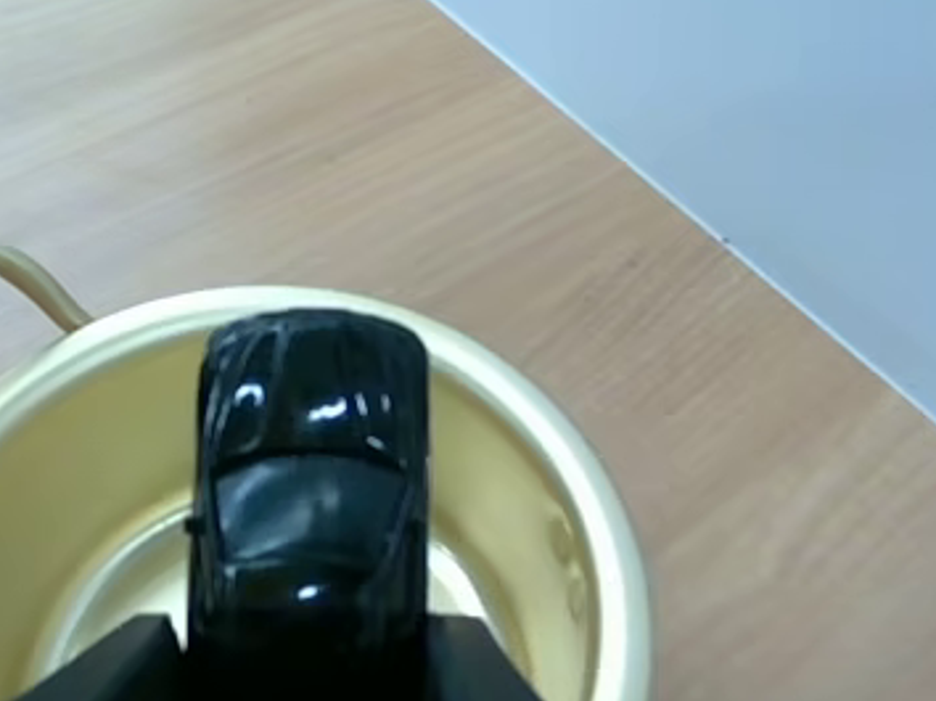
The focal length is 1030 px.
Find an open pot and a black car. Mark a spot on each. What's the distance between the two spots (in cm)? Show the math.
Open pot: pixel (543, 511), depth ≈ 22.7 cm
Black car: pixel (310, 453), depth ≈ 11.6 cm
Offset in the image plane ≈ 4.4 cm
Depth offset = 22.7 - 11.6 = 11.1 cm
Straight-line distance = √(offset in the image plane² + depth offset²) = √(4.4² + 11.1²) = 11.9 cm
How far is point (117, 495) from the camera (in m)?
0.266
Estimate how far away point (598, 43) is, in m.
0.377
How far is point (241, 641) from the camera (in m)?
0.109
